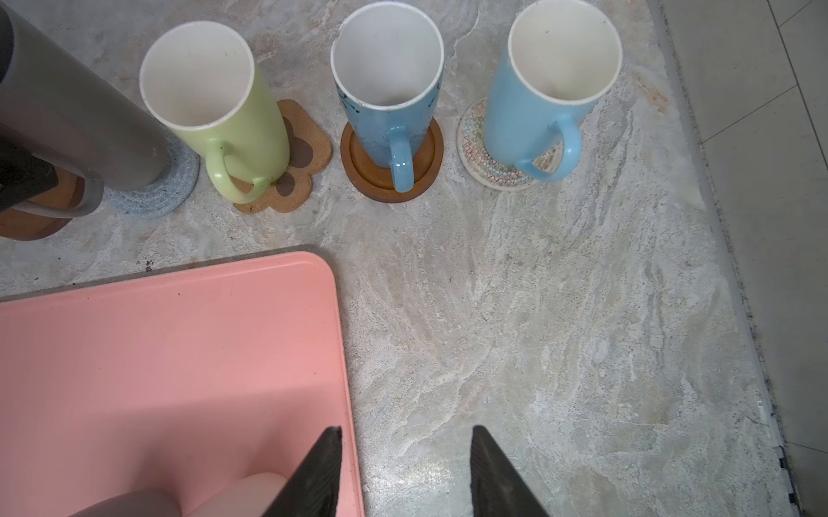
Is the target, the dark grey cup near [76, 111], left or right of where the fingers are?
left
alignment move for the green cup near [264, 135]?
left 108 mm; up 79 mm
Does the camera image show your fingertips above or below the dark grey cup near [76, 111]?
below
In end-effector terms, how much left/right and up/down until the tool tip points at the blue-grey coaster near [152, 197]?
left 255 mm; up 22 mm
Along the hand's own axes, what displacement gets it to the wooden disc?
right 32 mm; up 41 mm; forward 255 mm
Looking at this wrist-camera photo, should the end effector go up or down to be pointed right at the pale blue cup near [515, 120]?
up
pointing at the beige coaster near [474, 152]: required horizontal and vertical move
right 85 mm; up 60 mm
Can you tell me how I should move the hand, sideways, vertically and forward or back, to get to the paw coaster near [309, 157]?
left 92 mm; up 56 mm; forward 272 mm
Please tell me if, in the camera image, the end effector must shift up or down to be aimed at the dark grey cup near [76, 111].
up
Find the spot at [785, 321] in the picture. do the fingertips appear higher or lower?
lower
